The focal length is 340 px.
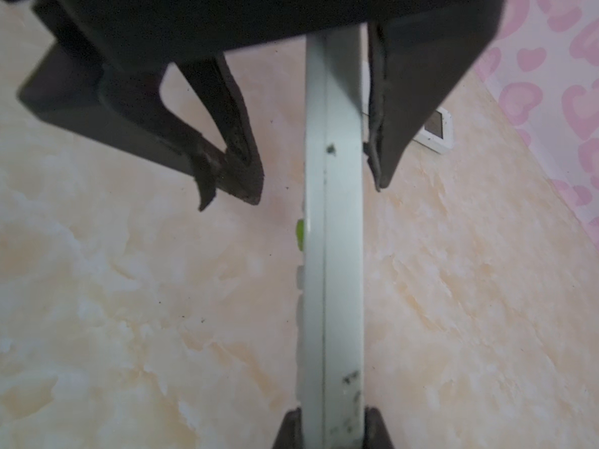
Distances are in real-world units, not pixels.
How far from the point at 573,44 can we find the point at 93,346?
608 mm

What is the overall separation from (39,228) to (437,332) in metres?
0.294

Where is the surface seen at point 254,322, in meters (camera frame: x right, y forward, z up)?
(-0.030, 0.231, -0.063)

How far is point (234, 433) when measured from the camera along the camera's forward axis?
202 millimetres

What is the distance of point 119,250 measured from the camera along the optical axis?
0.712 feet

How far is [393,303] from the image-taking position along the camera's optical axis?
28.1 cm

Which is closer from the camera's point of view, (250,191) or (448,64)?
(448,64)

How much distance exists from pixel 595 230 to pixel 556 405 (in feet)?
1.010

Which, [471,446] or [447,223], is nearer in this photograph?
[471,446]

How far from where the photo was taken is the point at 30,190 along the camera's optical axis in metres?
0.212

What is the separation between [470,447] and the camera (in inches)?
10.10

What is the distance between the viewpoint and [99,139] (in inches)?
3.29

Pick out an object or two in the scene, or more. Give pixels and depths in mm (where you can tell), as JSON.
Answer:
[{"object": "lime-green battery", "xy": [299, 237]}, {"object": "remote control", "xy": [332, 275], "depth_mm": 81}]

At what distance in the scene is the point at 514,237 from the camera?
38.7 cm

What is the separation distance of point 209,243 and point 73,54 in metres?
0.169

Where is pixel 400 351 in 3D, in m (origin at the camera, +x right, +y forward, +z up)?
(0.083, 0.265, -0.096)

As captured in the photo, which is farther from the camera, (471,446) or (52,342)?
(471,446)

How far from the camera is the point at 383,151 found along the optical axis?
0.306ft
